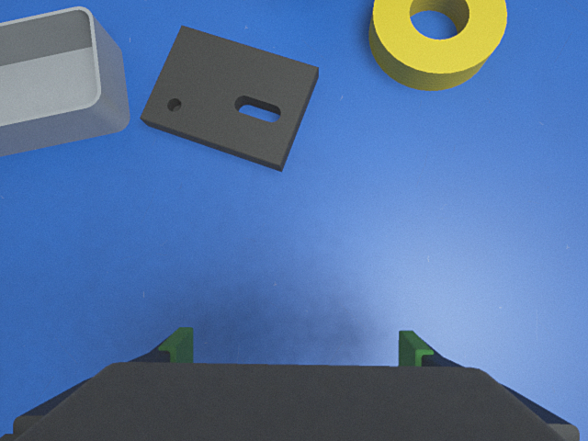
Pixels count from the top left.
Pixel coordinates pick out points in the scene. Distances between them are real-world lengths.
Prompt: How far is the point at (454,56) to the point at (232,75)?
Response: about 12 centimeters

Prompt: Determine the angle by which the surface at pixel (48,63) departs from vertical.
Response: about 90 deg

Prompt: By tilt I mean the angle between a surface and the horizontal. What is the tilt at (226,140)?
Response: about 0 deg

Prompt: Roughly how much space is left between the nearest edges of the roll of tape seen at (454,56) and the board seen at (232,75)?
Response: about 3 centimeters

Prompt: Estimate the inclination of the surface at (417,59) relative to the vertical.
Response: about 90 deg

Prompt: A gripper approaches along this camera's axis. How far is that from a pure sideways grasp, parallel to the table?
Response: about 80 deg

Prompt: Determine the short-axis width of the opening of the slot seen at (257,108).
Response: about 1 centimeter

